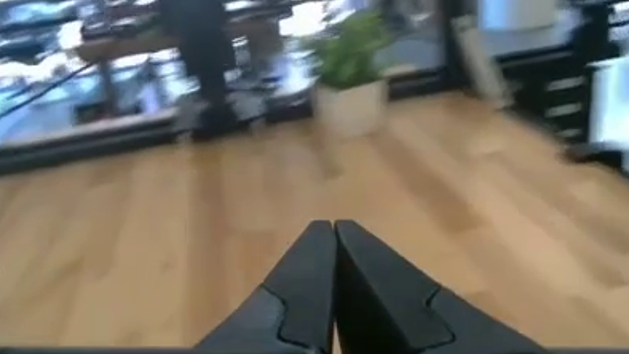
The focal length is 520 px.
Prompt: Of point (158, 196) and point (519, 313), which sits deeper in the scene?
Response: point (158, 196)

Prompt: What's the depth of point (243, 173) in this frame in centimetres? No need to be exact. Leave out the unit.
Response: 57

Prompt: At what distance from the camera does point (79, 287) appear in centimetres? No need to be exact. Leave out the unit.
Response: 41

